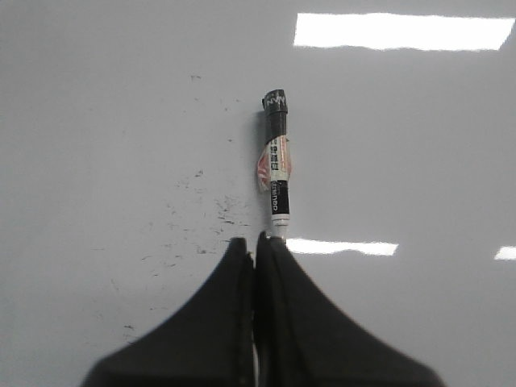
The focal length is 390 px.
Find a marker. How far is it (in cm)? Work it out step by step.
Location: (275, 160)
Endpoints: (258, 164), (290, 164)
Size in pixels = 290 − 258 = 32 px
Physical size ≈ 2.8 cm
Distance from the camera = focal length × physical size / size in pixels = 390 × 2.8 / 32 = 34.1 cm
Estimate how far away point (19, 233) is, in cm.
32.9
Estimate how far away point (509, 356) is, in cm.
32.4
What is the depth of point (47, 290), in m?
0.321
